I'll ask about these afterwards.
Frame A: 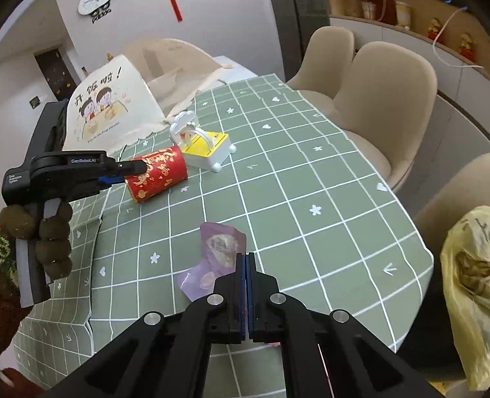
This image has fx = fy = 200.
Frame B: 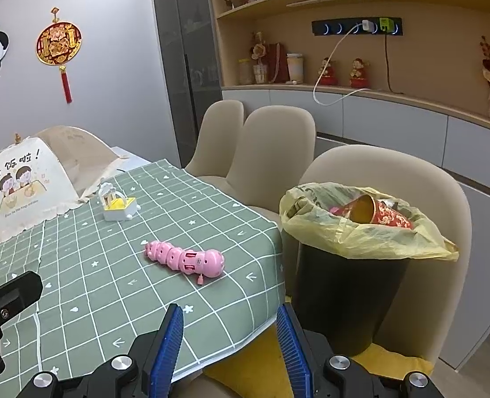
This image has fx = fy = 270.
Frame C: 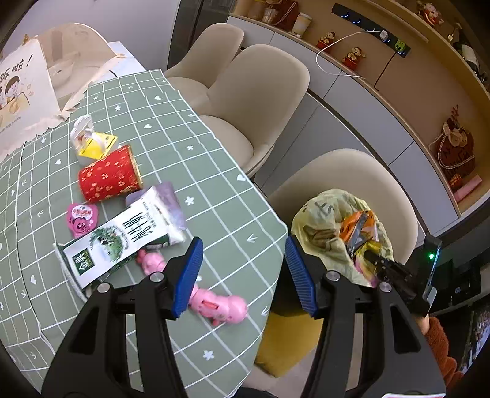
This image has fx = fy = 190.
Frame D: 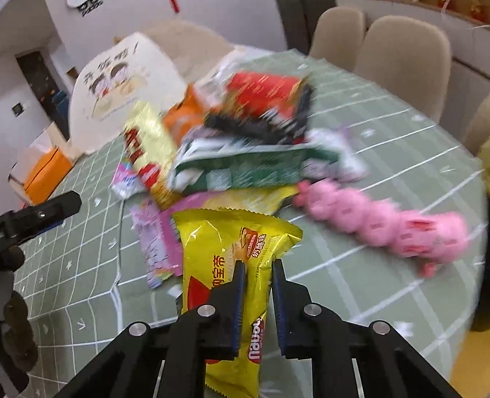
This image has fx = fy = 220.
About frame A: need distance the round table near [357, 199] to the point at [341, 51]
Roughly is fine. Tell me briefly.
~39 inches
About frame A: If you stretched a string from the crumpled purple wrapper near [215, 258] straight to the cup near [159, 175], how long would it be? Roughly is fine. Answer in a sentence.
I'd say 6 inches.
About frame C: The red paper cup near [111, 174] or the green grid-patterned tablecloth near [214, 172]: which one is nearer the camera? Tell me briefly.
The red paper cup, I think.
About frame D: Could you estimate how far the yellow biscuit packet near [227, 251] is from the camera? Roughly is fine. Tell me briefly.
Roughly 5 inches.
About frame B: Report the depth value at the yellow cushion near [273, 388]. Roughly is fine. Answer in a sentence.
The yellow cushion near [273, 388] sits about 17 inches away.
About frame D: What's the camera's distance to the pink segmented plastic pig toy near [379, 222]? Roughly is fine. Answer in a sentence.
I'd estimate 5 inches.
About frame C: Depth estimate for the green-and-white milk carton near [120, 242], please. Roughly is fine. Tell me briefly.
About 7 inches from the camera.
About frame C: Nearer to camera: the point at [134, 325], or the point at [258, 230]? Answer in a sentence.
The point at [134, 325] is closest.
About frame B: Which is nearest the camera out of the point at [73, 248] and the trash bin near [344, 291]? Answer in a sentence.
It looks like the trash bin near [344, 291] is nearer.
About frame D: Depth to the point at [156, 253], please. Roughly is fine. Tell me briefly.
8 inches or so.
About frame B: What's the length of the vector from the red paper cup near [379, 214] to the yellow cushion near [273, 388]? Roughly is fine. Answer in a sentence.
It's about 14 inches.
